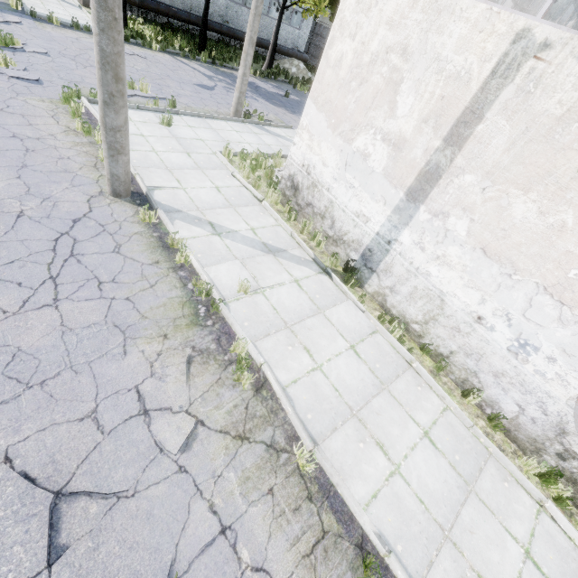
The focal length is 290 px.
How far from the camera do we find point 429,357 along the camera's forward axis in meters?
6.65

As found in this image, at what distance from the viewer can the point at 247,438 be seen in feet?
13.7

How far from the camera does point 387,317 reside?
7133mm

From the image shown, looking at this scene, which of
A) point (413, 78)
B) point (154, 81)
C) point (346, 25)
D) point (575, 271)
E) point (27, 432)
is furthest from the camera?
point (154, 81)

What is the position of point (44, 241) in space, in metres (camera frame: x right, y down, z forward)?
(-4.46, -0.87, 5.28)

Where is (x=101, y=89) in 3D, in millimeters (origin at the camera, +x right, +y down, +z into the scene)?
(-3417, -3631, 5270)

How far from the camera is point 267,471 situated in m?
3.98

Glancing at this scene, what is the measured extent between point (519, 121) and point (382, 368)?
479 centimetres

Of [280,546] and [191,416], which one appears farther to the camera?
[191,416]

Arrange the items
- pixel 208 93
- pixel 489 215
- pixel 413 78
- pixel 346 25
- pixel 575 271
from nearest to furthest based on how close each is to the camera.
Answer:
1. pixel 575 271
2. pixel 489 215
3. pixel 413 78
4. pixel 346 25
5. pixel 208 93

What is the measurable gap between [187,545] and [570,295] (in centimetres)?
637

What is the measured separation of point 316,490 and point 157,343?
10.6 ft

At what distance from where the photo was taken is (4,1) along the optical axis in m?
13.3

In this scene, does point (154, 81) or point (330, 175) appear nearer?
point (330, 175)

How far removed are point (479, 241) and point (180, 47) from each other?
21408 millimetres

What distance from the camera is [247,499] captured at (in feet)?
12.1

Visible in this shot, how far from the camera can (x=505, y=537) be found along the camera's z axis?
175 inches

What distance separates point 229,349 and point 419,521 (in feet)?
12.4

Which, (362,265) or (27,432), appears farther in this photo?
(362,265)

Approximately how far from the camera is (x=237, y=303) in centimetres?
581

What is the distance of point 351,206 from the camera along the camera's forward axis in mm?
7203

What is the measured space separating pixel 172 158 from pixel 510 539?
1138 cm

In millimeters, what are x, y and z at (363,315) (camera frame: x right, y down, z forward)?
(1748, 625, 6781)
